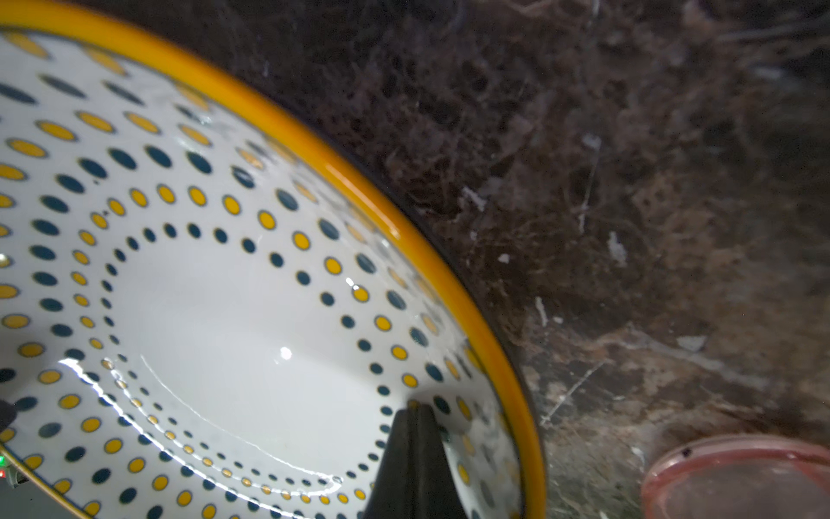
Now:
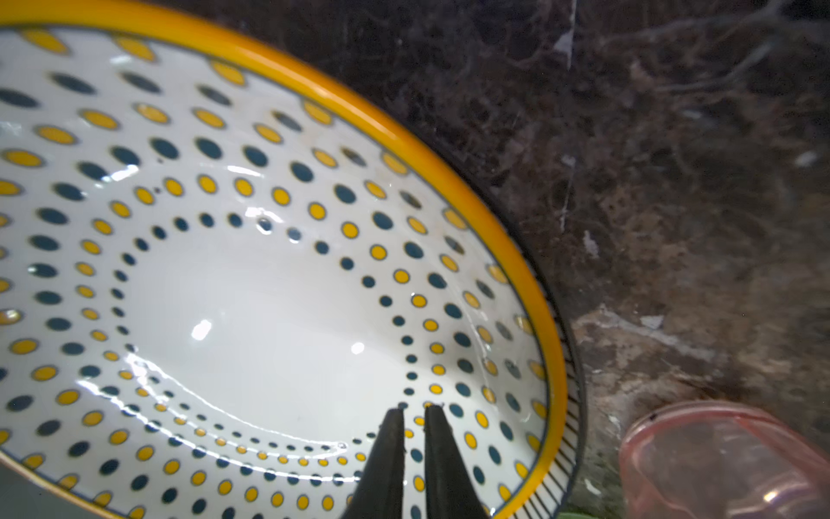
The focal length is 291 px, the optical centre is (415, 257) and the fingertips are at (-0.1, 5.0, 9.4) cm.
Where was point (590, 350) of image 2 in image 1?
[611, 374]
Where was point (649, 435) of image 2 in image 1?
[682, 472]
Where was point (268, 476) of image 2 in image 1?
[251, 506]
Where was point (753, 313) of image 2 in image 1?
[827, 335]
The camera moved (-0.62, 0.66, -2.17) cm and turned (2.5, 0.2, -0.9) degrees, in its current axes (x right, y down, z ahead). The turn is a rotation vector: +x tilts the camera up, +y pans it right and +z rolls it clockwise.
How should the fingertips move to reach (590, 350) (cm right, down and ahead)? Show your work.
In image 1: (611, 374)
Lens distortion: small
Without the rotation = (611, 374) rotated by (-2.5, -0.2, 0.9) degrees = (611, 392)
Parallax in y = 392 - 350 = 42 px
Pixels from centre = 392 - 257 = 135 px
Depth = (focal length * move down - pixels from centre * move ahead) / parallax = (291 * 0.66 - 135 * (-2.17)) / 42 = (192.06 - (-292.95)) / 42 = 485.01 / 42 = 11.5 cm
Right of the camera ≈ 6.9 cm
Down from the camera ≈ 3.5 cm
From the fingertips = (right, down, depth) - fingertips = (6.9, 3.5, 11.5) - (-0.1, 5.0, 9.4) = (7.0, -1.5, 2.1) cm
Would the fingertips close on that exact spot? no
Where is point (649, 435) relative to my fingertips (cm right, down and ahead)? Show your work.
In image 1: (682, 472)
Lens distortion: small
Without the rotation = (682, 472) rotated by (-2.5, -0.2, 0.9) degrees = (686, 496)
Parallax in y = 496 - 435 = 61 px
Pixels from centre = 496 - 257 = 239 px
Depth = (focal length * move down - pixels from centre * move ahead) / parallax = (291 * 0.66 - 239 * (-2.17)) / 61 = (192.06 - (-518.63)) / 61 = 710.69 / 61 = 11.7 cm
Right of the camera ≈ 9.5 cm
Down from the camera ≈ 6.7 cm
From the fingertips = (right, down, depth) - fingertips = (9.5, 6.7, 11.7) - (-0.1, 5.0, 9.4) = (9.6, 1.7, 2.3) cm
Would the fingertips close on that exact spot? no
